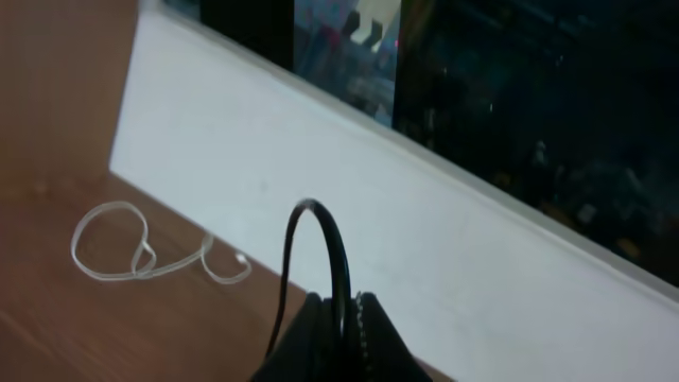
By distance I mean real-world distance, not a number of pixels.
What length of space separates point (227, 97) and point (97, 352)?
17.73 inches

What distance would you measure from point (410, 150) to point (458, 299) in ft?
0.97

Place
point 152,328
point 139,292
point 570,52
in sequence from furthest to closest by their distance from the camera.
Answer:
point 570,52 → point 139,292 → point 152,328

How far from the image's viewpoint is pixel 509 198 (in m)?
0.59

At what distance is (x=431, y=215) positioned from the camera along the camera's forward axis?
24.08 inches

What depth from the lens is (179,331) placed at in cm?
53.0

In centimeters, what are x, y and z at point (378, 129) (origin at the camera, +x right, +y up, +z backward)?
(6.2, 10.7, -60.0)

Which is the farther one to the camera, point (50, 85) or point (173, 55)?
point (173, 55)

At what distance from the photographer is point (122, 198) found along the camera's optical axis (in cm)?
71.0

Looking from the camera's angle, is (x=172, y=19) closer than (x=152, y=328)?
No

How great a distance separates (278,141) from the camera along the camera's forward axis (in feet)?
2.12

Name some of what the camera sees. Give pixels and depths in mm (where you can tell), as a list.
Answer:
- white cable (138, 249)
- wooden table (64, 317): 471 mm

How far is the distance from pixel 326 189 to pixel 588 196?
1.587 feet

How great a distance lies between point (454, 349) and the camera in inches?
26.65

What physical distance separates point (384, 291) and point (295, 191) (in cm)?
26.2

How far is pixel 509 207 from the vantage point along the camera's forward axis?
579mm

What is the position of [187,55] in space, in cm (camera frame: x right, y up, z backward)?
(-29.0, 25.4, -64.1)

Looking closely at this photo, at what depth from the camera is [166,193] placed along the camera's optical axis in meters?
0.75
